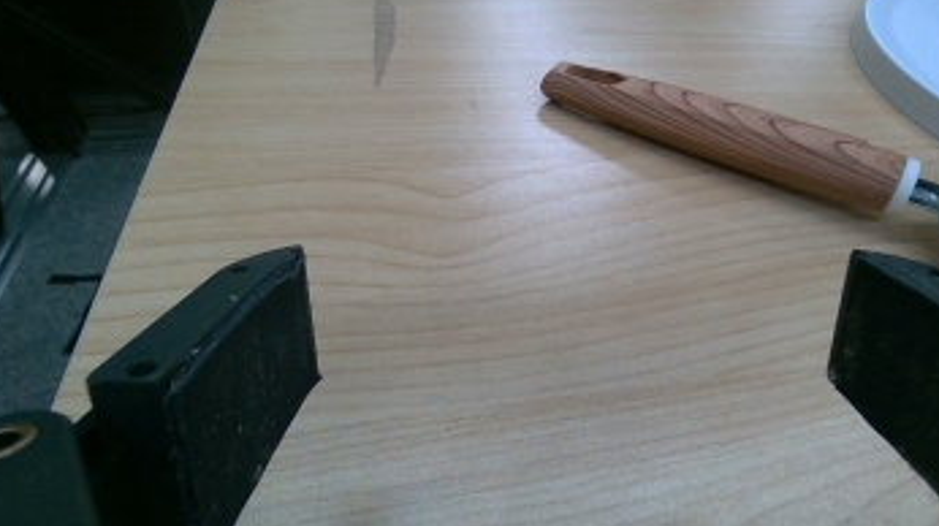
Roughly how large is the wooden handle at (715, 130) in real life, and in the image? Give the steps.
True size ~ 12.1 cm
Endpoints: (543, 79), (909, 189)
Size in pixels = sqrt((909 - 543)**2 + (189 - 79)**2) = 382 px
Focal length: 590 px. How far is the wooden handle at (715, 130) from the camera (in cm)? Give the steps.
Distance from the camera = focal length * true size / size in pixels = 590 * 12.1 / 382 = 18.7 cm
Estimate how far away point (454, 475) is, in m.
0.122
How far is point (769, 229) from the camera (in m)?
0.177
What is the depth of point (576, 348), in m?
0.145
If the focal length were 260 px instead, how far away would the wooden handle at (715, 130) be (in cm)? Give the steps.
Distance from the camera = focal length * true size / size in pixels = 260 * 12.1 / 382 = 8.2 cm
